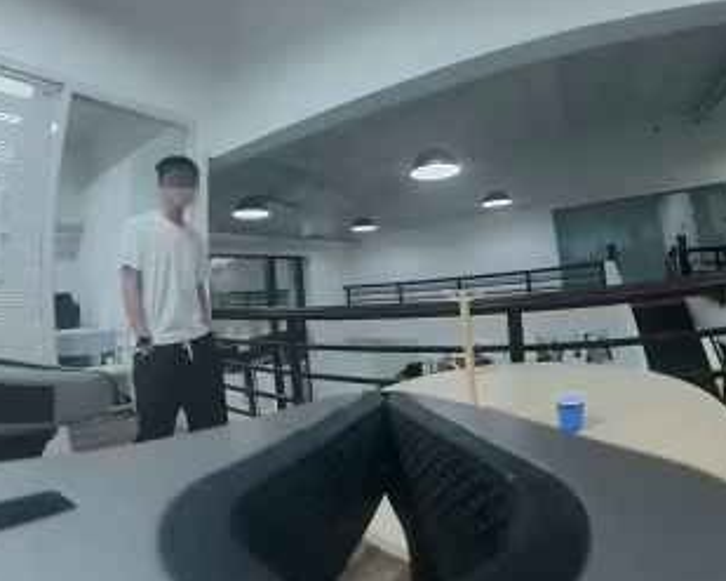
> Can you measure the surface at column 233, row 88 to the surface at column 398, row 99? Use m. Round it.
approx. 1.5 meters
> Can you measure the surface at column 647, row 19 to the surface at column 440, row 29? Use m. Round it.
approx. 1.0 meters
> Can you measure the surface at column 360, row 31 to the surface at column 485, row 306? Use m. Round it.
approx. 1.7 meters
